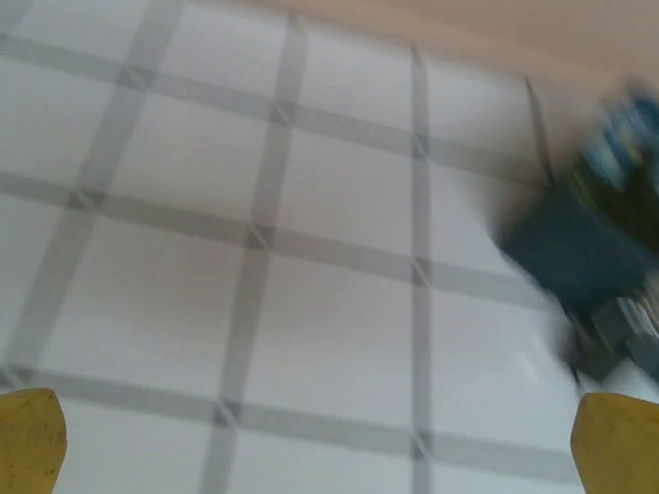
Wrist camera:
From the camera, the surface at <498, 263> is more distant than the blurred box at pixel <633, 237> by 0.054 m.
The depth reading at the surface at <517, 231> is 0.329 m.
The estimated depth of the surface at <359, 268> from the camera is 0.311 m.
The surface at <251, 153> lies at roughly 0.331 m from the camera.
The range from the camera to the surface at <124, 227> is 0.284 m.
